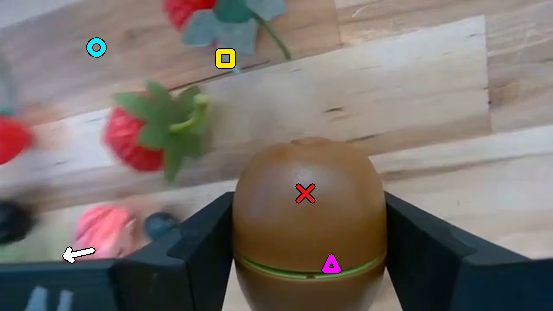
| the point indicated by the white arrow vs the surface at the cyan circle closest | the surface at the cyan circle |
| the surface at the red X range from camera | 80 millimeters |
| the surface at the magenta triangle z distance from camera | 78 millimeters |
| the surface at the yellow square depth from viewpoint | 89 millimeters |
